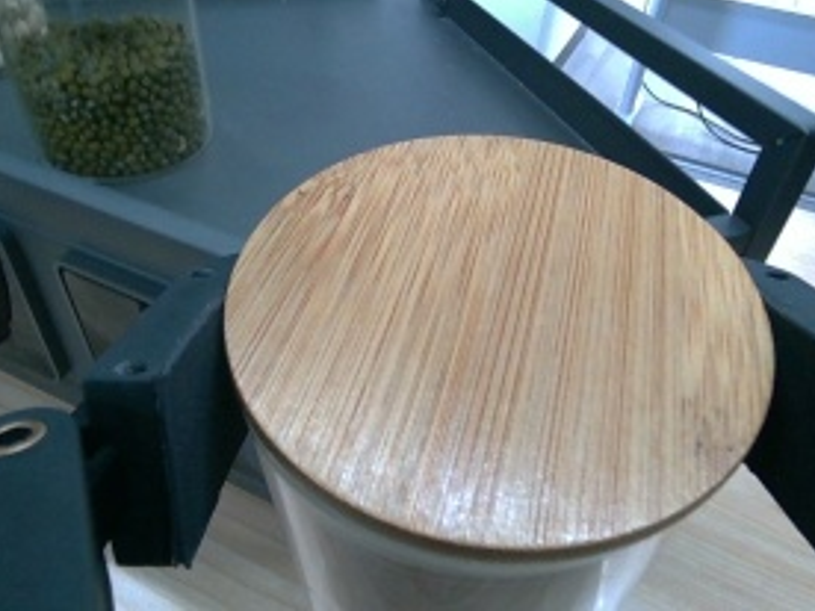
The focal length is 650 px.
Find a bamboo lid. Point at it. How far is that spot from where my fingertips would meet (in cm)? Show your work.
Where the fingertips would meet: pixel (472, 294), depth ~ 11.2 cm
Bamboo lid: pixel (500, 346), depth ~ 7.2 cm
Ahead = object depth - fingertip depth = 7.2 - 11.2 = -4.0 cm
Right of the fingertips ~ 0.0 cm
Down from the fingertips ~ 0.4 cm
Straight-line distance = sqrt(ahead**2 + right**2 + down**2) = sqrt((-4.0)**2 + 0.0**2 + 0.4**2) = 4.0 cm
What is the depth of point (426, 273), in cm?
8.0
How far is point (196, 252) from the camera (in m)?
0.164
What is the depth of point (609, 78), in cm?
208.5
